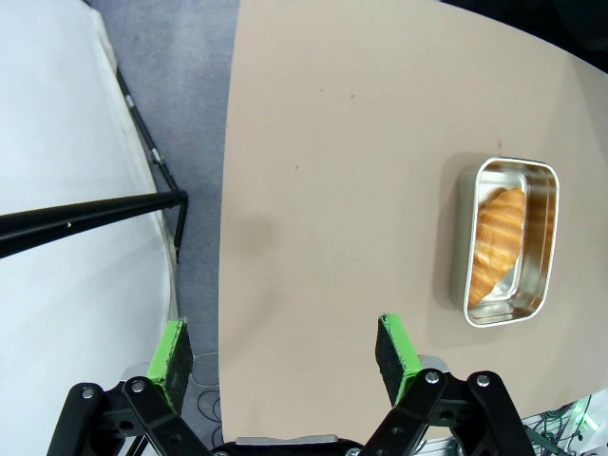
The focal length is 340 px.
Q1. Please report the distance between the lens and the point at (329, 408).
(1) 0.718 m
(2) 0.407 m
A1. 2

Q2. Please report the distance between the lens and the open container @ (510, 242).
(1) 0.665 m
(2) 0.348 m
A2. 2

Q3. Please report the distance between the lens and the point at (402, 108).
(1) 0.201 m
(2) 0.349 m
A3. 2

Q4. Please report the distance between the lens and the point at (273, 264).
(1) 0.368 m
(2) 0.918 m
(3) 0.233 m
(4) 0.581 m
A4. 1

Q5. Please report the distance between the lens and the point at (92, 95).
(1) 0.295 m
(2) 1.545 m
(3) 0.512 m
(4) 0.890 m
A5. 4

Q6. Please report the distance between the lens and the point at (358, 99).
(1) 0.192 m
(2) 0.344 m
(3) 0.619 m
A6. 2

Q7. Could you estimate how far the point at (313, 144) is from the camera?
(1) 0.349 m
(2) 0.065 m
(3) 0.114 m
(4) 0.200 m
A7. 1

